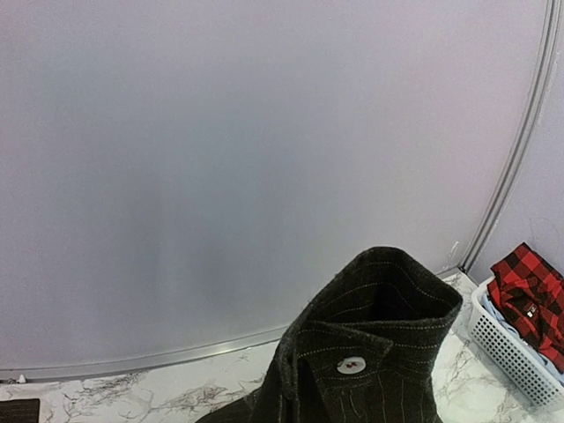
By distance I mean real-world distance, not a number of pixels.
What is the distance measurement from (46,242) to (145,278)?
0.473ft

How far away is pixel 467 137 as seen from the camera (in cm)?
47.9

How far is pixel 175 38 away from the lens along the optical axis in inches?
9.24

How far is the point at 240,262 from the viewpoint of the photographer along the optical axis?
0.416 meters

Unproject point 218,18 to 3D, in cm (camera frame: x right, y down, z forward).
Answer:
(-6.7, -19.3, 23.9)

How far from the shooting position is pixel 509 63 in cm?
42.1

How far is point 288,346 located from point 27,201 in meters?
0.340

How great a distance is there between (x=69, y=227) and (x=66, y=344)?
0.240 m

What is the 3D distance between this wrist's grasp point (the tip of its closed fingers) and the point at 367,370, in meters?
0.027

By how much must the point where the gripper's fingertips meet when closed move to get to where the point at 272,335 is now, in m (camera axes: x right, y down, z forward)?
(-0.029, 0.167, 0.433)

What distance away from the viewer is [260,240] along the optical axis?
0.410 m

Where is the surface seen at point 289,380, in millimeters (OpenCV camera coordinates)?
(1, 45, 74)

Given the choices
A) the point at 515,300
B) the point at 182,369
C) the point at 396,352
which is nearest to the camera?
the point at 396,352

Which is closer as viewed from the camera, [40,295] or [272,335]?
[40,295]

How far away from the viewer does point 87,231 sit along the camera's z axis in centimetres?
29.9

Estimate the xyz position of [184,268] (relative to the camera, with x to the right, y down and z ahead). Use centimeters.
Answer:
(-14.0, 6.9, 38.4)

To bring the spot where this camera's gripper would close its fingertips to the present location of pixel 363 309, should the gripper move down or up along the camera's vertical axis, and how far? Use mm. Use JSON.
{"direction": "up", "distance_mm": 18}

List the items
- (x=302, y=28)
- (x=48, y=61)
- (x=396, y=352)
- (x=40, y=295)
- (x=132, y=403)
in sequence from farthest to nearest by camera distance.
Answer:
(x=132, y=403)
(x=40, y=295)
(x=302, y=28)
(x=48, y=61)
(x=396, y=352)

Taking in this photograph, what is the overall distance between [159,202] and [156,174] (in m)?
0.035

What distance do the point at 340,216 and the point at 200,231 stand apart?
209 millimetres

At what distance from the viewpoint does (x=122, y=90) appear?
0.788 feet

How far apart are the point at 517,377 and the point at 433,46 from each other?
0.618 meters

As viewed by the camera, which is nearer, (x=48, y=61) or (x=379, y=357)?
(x=379, y=357)

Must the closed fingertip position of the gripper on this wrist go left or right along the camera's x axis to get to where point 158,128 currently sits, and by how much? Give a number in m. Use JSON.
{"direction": "left", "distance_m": 0.134}

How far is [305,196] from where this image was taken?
40.1 centimetres

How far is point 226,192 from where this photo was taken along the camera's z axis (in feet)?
1.147
